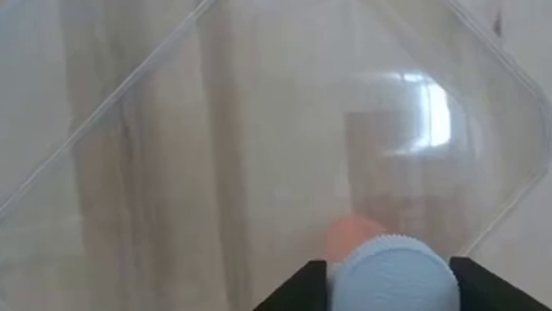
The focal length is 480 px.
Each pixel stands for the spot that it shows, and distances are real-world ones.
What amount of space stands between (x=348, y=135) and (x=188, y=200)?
57mm

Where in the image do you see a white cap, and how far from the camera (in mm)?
(394, 304), 90 mm

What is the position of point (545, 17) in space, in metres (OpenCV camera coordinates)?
(0.091, -0.047, 0.156)

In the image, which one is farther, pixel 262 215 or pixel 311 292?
pixel 262 215

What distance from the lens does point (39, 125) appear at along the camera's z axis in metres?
0.165

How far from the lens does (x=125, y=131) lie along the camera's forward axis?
164mm

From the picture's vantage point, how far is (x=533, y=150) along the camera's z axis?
156 millimetres

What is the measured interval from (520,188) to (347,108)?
66 millimetres

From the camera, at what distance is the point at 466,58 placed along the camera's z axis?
0.518 ft

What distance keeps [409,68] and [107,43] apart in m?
0.098

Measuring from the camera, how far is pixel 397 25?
15.9 cm

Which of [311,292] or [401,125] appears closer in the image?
[311,292]

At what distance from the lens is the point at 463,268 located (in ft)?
0.299

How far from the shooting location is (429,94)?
0.158 m

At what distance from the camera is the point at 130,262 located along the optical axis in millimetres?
163

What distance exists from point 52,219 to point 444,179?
13.0 cm

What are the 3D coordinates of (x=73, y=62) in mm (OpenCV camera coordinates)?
(-64, -29, 165)
